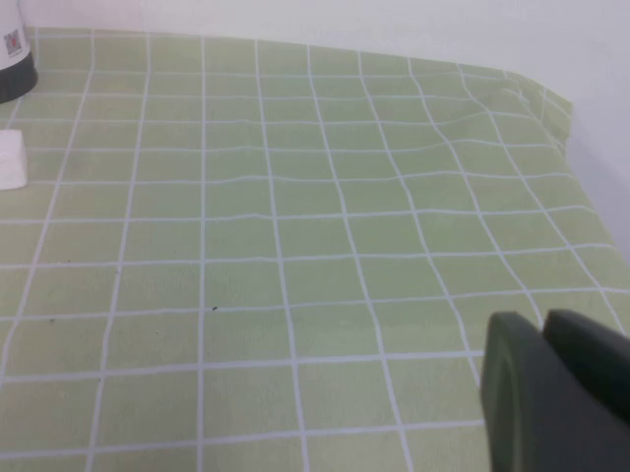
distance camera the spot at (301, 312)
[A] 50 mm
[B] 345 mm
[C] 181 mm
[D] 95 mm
B
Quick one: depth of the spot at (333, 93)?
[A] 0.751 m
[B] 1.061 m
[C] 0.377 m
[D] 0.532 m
D
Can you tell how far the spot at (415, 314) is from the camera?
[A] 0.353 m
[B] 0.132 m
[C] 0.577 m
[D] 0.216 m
A
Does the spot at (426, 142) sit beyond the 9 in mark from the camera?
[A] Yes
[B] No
A
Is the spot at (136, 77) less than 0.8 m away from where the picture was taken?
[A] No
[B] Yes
B
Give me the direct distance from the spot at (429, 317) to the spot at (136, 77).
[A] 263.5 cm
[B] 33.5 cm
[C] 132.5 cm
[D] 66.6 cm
B
